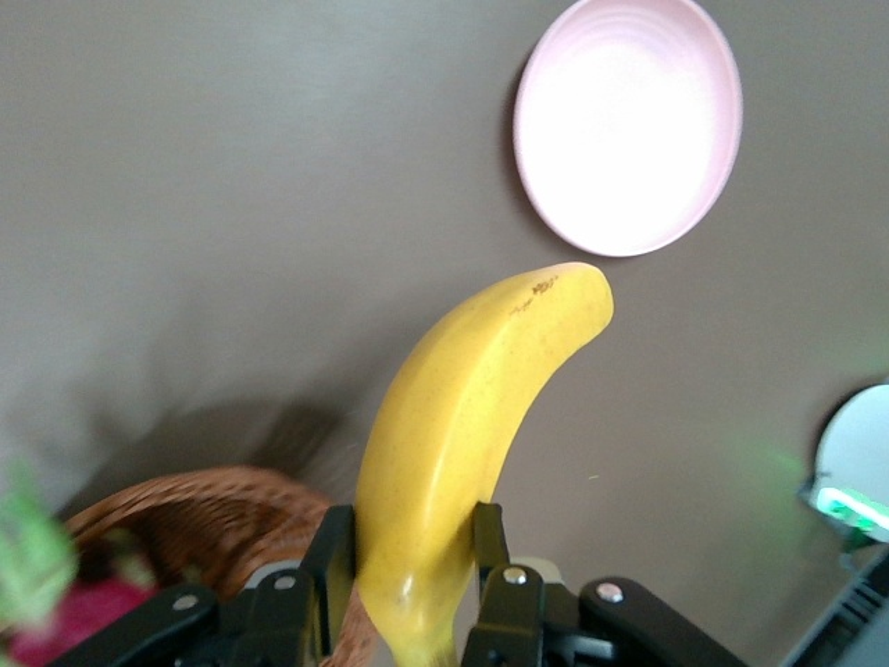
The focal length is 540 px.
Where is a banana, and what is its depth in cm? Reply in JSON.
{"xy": [461, 395], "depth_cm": 14.8}
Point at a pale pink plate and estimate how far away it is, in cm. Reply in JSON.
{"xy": [628, 104], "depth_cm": 41.9}
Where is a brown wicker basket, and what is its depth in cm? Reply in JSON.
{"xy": [217, 521], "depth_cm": 39.8}
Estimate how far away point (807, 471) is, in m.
0.61
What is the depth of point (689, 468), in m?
0.55
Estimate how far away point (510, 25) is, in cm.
38.5
